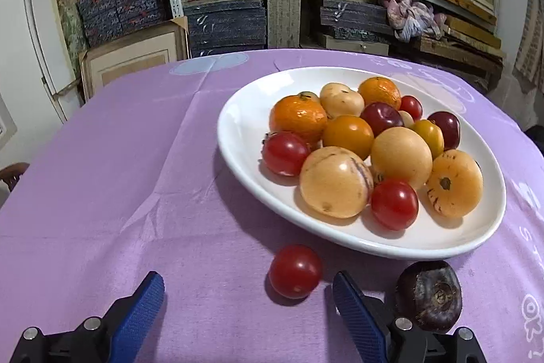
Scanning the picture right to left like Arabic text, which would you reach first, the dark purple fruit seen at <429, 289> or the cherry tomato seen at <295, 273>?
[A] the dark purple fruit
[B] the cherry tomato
A
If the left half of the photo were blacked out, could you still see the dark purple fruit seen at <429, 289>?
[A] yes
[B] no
A
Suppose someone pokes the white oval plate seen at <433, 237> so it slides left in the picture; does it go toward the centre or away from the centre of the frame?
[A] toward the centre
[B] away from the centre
A
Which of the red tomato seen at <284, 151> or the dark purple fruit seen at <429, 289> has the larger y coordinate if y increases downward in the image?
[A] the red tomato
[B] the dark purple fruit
B
